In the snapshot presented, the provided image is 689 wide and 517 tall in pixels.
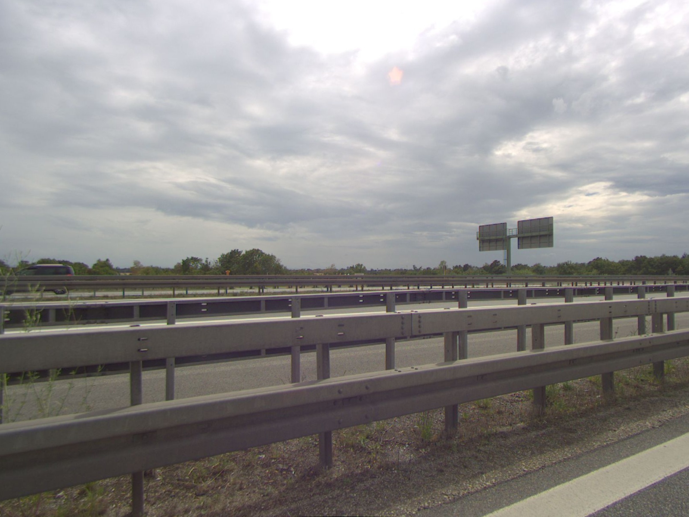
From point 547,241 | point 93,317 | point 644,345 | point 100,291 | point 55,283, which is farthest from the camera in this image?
point 547,241

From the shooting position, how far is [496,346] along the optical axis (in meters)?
8.08

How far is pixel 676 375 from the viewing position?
5.98 m

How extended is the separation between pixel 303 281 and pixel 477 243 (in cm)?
5745

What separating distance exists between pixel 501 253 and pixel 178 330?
64.4 meters

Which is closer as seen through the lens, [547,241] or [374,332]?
[374,332]

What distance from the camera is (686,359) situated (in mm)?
6968

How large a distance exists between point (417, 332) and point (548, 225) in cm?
6528

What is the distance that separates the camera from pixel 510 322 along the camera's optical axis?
4.13 m

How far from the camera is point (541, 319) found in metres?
4.38

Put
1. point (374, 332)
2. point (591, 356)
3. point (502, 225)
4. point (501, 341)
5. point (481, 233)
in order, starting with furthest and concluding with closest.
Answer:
point (481, 233), point (502, 225), point (501, 341), point (591, 356), point (374, 332)

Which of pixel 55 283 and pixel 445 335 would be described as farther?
pixel 55 283

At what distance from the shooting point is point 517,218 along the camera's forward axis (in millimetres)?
66428

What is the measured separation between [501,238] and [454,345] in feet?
216

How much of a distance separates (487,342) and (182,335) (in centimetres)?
608

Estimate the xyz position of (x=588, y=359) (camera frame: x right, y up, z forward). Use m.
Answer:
(2.60, -1.03, 4.52)

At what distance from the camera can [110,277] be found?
17595 millimetres

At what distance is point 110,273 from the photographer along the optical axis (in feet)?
58.5

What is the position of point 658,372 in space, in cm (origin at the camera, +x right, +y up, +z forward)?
(454, -158, 610)

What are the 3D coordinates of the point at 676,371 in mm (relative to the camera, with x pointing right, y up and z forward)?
(4793, -1565, 6098)

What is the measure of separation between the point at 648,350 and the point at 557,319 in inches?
57.5

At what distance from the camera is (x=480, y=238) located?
239 feet

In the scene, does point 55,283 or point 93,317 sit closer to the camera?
point 93,317
